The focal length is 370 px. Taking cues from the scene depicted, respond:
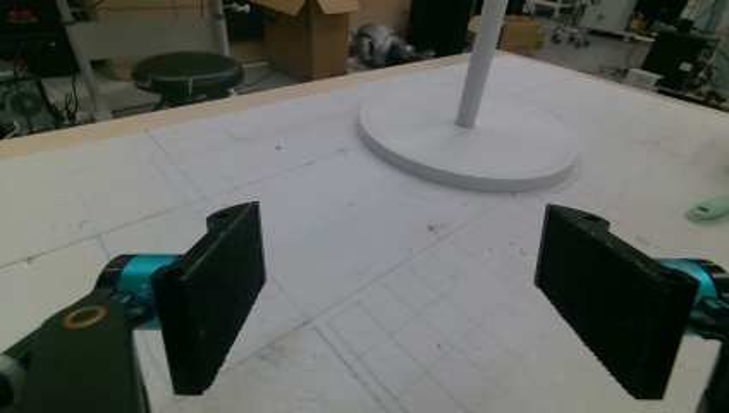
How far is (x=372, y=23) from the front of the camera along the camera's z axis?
2.809 m

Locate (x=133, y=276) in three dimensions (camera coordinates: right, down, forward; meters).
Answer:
(-0.048, 0.014, 0.077)

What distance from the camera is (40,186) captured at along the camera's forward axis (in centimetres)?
25.7

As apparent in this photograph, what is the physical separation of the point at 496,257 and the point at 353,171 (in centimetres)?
13.0

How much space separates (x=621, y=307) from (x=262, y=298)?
0.162 m

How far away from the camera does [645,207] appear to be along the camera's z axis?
29.0 cm

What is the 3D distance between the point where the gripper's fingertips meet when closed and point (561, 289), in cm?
4.7

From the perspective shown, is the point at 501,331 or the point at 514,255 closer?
the point at 501,331

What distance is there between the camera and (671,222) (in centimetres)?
27.5

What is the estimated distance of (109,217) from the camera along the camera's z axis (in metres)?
0.236

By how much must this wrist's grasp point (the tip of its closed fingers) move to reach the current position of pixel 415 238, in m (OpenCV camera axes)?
(0.023, 0.013, 0.127)

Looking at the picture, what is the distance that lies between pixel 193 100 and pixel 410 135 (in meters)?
0.937

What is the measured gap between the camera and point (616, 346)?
0.075m

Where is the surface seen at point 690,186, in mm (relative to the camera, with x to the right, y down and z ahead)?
(283, -17, 322)

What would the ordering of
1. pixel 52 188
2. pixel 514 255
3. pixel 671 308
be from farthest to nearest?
1. pixel 52 188
2. pixel 514 255
3. pixel 671 308

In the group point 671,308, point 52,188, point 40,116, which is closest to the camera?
point 671,308

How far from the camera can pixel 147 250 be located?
216 mm

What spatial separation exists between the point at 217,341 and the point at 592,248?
0.083 meters

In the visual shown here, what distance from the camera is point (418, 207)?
269mm

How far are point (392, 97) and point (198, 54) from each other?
107.9 cm

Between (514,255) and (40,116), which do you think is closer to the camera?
(514,255)

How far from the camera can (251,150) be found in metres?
0.317

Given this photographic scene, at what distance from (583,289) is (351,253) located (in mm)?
152

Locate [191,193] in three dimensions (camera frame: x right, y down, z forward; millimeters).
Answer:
(-123, -9, 263)

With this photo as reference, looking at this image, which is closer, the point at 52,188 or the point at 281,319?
the point at 281,319

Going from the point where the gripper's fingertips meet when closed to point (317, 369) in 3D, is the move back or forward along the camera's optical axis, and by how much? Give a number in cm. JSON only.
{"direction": "forward", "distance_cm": 5.1}

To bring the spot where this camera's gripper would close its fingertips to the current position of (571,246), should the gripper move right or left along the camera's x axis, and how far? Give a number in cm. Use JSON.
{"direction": "right", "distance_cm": 4.1}
